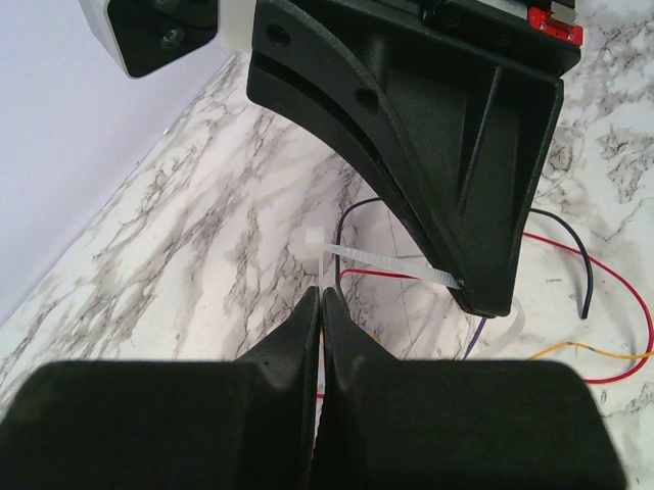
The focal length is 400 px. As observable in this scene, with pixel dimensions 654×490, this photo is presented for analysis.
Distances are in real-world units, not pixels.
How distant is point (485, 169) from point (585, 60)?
30.4 centimetres

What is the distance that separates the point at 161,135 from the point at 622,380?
0.65 m

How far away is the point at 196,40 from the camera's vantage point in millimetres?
156

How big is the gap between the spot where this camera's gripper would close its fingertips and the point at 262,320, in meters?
0.18

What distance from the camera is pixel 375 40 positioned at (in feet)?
0.40

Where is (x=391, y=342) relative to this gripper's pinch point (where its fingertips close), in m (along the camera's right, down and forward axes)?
(0.049, 0.045, 0.112)

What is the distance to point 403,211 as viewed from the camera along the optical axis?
0.14 metres

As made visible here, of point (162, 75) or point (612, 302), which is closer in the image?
point (612, 302)

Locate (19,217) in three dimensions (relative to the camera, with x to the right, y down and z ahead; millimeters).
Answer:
(-392, -37, 506)

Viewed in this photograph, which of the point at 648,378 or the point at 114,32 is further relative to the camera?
the point at 648,378

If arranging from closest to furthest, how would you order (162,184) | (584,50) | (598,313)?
(598,313)
(584,50)
(162,184)

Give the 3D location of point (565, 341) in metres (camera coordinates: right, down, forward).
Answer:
(0.133, 0.053, 0.220)

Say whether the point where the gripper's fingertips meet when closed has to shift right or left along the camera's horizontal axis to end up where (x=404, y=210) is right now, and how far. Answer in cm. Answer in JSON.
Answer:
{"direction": "right", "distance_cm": 3.3}

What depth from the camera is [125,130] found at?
0.60m

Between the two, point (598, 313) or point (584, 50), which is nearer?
point (598, 313)

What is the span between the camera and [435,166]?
129 millimetres

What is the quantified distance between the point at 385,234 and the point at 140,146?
18.88 inches

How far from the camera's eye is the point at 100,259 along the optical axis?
47.0 centimetres

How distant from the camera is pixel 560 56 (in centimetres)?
12.3

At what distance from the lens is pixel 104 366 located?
3.4 cm

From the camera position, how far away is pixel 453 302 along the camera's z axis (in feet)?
0.86

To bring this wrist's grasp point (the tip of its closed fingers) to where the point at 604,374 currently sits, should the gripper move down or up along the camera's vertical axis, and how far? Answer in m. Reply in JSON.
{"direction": "down", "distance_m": 0.048}

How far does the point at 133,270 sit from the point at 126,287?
22mm

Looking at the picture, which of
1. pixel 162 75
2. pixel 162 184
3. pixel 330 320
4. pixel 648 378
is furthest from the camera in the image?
pixel 162 75

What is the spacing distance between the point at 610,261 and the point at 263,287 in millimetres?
246

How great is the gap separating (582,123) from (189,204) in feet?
1.29

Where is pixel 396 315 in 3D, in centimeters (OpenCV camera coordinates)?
(4.8, 4.7, 27.2)
